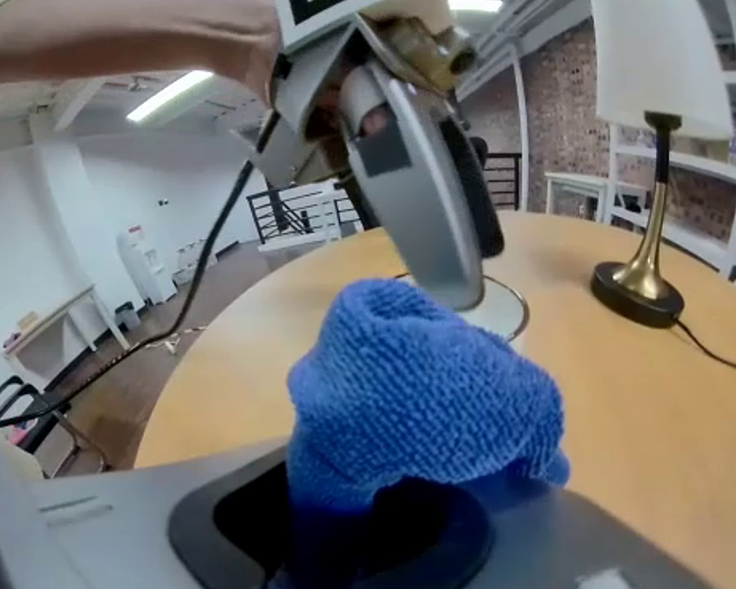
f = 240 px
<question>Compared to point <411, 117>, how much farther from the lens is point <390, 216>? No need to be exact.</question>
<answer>0.02 meters</answer>
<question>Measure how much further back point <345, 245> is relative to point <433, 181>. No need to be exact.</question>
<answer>0.47 meters</answer>
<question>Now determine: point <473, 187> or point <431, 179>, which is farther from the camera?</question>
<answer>Point <473, 187></answer>
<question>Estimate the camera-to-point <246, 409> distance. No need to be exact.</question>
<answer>0.17 meters</answer>
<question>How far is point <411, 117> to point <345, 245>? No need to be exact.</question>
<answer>0.48 meters</answer>
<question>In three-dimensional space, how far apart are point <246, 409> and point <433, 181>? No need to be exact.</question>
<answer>0.20 meters</answer>
